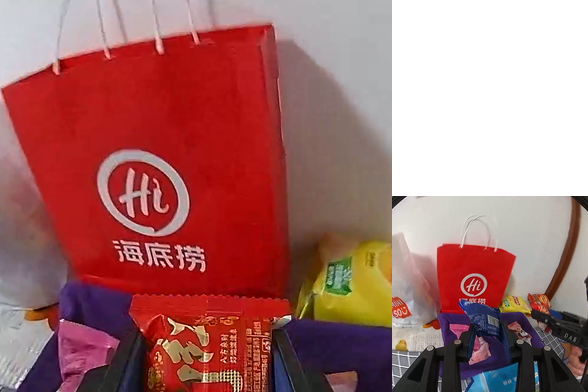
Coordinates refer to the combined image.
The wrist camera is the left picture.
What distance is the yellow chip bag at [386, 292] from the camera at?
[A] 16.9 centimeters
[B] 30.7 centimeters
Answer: B
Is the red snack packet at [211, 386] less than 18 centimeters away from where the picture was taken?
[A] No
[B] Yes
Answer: B
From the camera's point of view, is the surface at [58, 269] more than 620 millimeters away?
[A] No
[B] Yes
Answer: A
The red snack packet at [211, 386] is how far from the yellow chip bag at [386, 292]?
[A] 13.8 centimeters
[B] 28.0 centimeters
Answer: B
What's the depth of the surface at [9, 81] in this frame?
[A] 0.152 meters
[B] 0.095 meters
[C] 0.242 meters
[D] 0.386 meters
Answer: D
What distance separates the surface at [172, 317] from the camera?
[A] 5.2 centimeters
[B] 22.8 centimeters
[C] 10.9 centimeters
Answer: C
